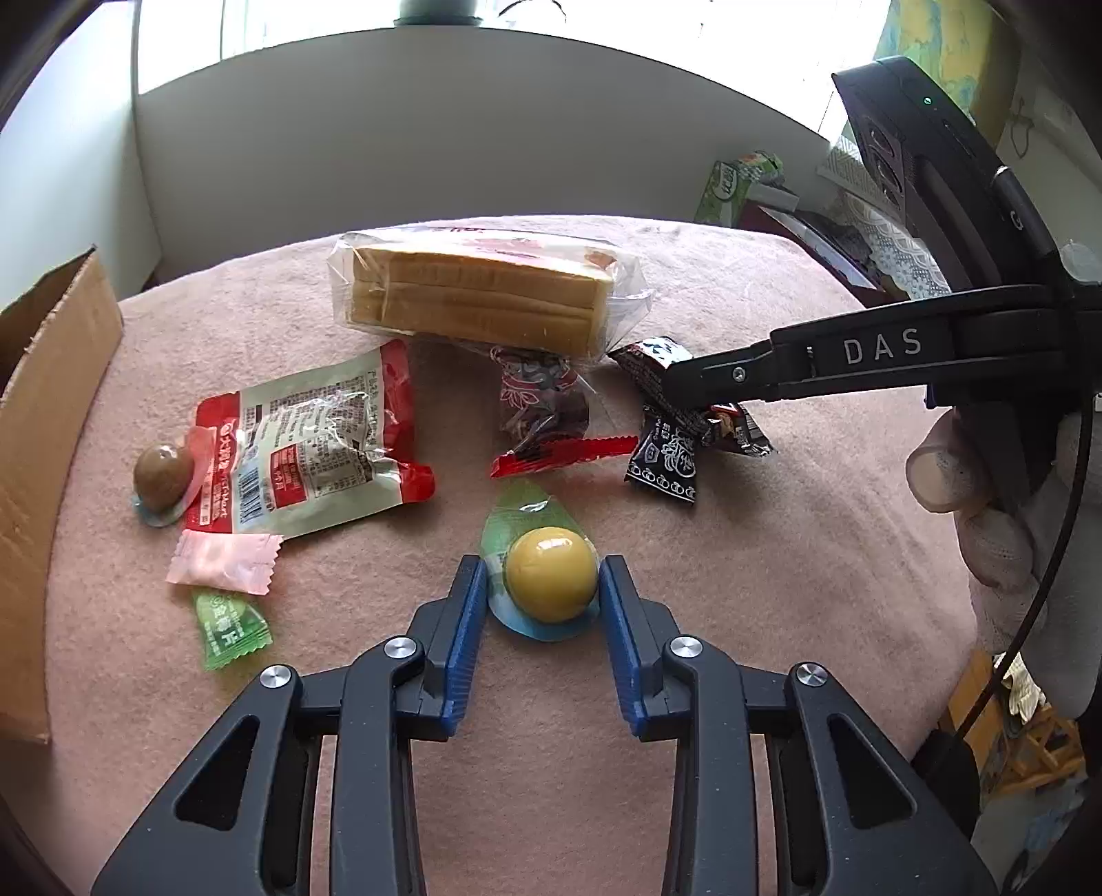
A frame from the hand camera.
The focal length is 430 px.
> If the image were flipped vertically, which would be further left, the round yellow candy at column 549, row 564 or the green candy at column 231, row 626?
the green candy
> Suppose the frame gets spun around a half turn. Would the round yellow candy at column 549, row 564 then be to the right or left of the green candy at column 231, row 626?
left
